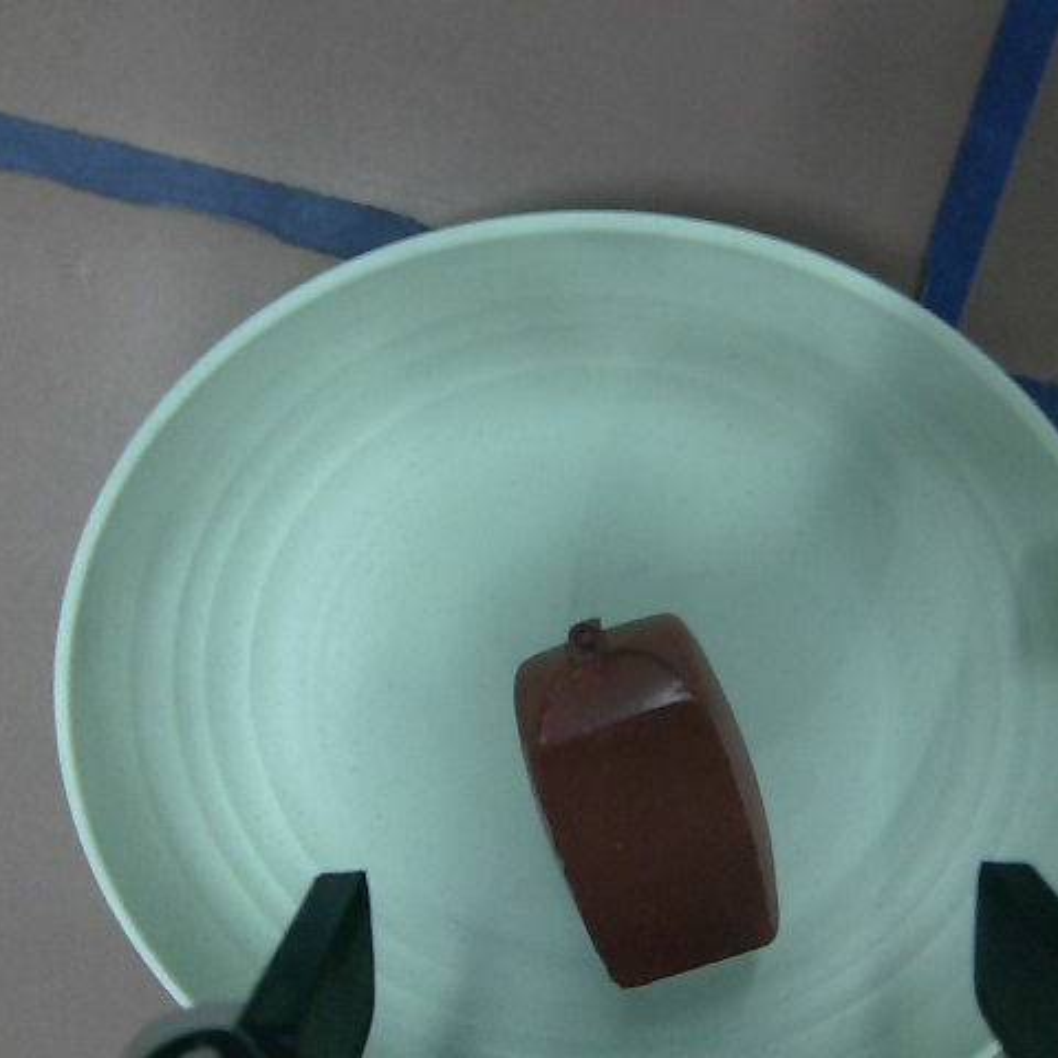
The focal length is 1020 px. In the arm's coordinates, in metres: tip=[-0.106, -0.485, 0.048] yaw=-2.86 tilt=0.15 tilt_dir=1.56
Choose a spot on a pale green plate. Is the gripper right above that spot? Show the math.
Pale green plate: pixel (505, 430)
Going straight down, the gripper lands at: (666, 875)
Gap right in the picture: about -0.027 m
Gap up in the picture: about 0.067 m
Picture right, in the arm's axes = (cos(yaw), sin(yaw)) = (cos(-2.86), sin(-2.86)) = (-0.961, -0.278)
Picture up, in the arm's axes = (-sin(yaw), cos(yaw)) = (0.278, -0.961)
Move = gap right * picture right + gap up * picture up = -0.027 * (-0.961, -0.278) + 0.067 * (0.278, -0.961) = (0.045, -0.057) m
New position = tip + move = (-0.106, -0.485) + (0.045, -0.057) = (-0.061, -0.542) m
Length of the move = sqrt(0.045^2 + (-0.057)^2) = 0.073 m
Lined up (within 0.02 m)? 0.073 >= 0.02, so no
